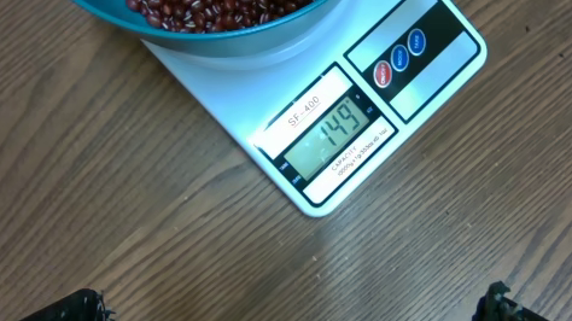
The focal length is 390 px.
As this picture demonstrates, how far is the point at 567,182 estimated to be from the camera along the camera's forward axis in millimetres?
240

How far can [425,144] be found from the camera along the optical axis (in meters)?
0.24

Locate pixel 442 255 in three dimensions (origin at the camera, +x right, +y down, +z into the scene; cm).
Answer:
(9.6, 5.8, 23.6)

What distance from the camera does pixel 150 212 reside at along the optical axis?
0.794 ft

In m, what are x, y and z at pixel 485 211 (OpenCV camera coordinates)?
(0.124, 0.032, 0.239)

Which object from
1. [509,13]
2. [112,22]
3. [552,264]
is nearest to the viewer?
[112,22]

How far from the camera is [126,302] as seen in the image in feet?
0.77

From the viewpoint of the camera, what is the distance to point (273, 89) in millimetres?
228

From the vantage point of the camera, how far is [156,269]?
0.779 feet

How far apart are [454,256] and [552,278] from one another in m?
0.06

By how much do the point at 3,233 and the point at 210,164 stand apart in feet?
0.44

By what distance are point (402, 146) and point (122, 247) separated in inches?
7.24

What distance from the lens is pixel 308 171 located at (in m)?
0.23

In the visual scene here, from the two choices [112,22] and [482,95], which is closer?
[112,22]

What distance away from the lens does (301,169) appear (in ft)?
0.74

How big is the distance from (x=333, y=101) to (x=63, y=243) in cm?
18.5

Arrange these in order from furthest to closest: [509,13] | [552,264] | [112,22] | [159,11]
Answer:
[509,13] → [552,264] → [159,11] → [112,22]

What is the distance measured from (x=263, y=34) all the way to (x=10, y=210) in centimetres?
20.1

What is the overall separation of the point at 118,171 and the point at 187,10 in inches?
4.23

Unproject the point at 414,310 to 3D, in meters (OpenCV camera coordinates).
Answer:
(0.078, 0.091, 0.232)

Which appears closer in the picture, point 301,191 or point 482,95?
point 301,191

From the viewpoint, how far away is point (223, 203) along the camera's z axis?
242 millimetres

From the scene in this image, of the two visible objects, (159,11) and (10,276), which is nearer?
(159,11)
